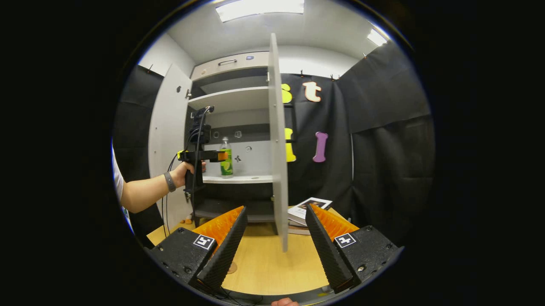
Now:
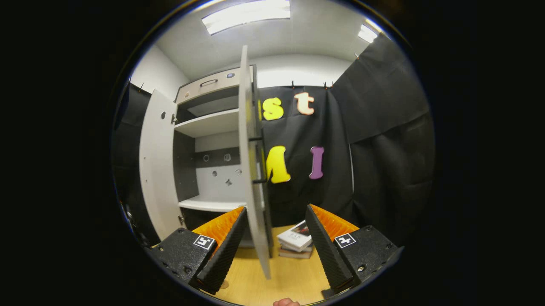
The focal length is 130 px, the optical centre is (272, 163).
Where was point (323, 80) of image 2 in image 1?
[330, 72]
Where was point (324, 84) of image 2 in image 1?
[331, 76]
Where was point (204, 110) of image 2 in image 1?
[216, 89]
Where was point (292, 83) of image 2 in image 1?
[301, 72]
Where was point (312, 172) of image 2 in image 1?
[315, 156]
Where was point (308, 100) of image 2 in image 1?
[315, 89]
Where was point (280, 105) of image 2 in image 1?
[289, 91]
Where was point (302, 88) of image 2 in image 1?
[310, 77]
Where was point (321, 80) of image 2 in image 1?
[328, 72]
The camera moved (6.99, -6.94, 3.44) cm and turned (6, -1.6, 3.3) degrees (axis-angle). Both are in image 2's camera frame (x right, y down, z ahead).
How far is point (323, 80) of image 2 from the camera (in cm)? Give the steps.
Match in image 1: (330, 72)
Lens distortion: too large to triangulate
Depth by eye ≈ 103.7 cm
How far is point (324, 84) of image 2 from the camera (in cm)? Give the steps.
Match in image 1: (331, 76)
Lens distortion: too large to triangulate
Depth by eye ≈ 102.1 cm
